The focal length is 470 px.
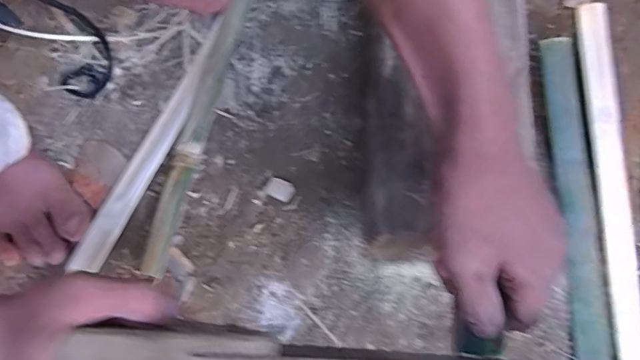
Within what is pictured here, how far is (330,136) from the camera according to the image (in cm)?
46.1

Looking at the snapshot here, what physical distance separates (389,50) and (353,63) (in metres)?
0.111

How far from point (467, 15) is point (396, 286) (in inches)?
10.53

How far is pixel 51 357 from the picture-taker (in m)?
0.246

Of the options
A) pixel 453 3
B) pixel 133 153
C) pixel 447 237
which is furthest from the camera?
pixel 133 153

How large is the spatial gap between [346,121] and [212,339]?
10.69 inches

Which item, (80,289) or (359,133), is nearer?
(80,289)

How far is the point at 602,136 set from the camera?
1.443 ft

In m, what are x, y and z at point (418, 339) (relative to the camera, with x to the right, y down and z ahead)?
(0.085, 0.138, 0.410)

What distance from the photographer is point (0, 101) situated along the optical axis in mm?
388

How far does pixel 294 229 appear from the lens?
436 mm

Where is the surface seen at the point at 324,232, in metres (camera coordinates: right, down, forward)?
(0.004, 0.048, 0.434)

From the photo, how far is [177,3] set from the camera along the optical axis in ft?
1.592

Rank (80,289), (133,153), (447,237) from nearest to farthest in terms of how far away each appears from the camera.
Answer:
(447,237) < (80,289) < (133,153)

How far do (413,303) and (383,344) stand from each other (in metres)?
0.044

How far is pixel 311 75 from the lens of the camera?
47.5 cm

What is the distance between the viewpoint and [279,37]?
0.489 metres

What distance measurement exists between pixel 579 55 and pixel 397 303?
0.285 meters

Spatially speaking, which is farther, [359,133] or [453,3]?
[359,133]

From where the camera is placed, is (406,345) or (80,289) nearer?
(80,289)

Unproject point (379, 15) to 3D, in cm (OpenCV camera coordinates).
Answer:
(2.9, -8.2, 23.5)

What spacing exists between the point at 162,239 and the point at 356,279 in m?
0.175

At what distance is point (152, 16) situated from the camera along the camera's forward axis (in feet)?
1.610
